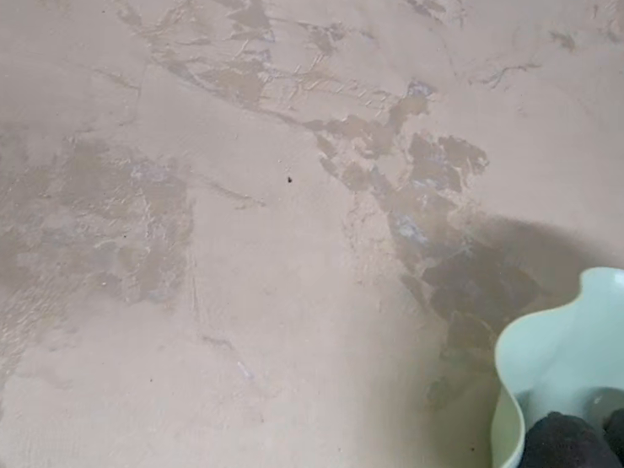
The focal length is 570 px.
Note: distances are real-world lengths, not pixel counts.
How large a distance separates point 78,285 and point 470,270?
0.790 ft

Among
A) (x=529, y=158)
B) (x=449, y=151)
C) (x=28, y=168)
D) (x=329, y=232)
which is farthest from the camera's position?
(x=529, y=158)

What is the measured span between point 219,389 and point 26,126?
0.165 m

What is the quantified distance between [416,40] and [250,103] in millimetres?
151

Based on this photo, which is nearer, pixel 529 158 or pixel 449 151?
pixel 449 151

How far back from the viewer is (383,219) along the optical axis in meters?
0.368

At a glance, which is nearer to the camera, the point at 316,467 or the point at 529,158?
the point at 316,467

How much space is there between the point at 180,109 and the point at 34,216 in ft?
0.349

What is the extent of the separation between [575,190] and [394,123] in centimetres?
14.4

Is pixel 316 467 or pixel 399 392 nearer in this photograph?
pixel 316 467

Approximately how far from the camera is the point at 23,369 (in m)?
0.241

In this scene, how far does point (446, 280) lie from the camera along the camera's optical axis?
1.225 ft

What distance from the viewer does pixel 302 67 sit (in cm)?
38.0

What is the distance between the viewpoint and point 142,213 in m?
0.294

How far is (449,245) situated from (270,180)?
12.2 cm

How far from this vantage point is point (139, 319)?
275mm

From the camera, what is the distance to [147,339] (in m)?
0.273

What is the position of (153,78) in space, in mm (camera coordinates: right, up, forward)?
(-95, 87, 324)

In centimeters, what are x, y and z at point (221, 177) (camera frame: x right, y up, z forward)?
(-5.4, 3.1, 32.4)

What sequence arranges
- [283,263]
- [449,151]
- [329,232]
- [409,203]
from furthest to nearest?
[449,151]
[409,203]
[329,232]
[283,263]

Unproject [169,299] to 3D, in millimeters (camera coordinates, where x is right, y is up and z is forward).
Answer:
(-74, -31, 286)

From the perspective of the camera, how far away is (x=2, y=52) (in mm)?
285

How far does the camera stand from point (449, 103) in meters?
0.429
